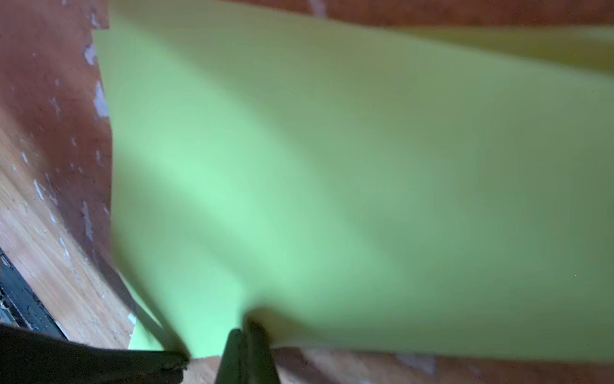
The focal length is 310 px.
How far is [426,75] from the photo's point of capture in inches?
2.14

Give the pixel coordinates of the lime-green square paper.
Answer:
(340, 184)

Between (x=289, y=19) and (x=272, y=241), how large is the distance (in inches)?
1.85

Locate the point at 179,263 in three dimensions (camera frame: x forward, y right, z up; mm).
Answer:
(102, -44, -23)

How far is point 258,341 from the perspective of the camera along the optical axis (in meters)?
0.087

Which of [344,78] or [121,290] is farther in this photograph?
[121,290]

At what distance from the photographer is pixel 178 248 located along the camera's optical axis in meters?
0.098

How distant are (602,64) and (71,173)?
0.497ft

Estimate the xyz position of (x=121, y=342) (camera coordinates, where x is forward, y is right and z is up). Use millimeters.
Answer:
(152, -96, -73)

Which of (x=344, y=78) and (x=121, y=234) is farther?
(x=121, y=234)

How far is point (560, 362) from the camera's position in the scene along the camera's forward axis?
65 mm

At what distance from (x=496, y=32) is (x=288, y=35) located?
0.107ft

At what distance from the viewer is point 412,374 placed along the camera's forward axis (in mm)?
80

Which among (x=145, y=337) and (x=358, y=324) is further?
(x=145, y=337)

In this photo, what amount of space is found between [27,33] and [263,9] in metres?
0.102

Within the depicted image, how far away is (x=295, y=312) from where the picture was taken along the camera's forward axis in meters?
0.085

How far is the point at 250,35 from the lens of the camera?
0.202 ft

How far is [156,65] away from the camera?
0.074m
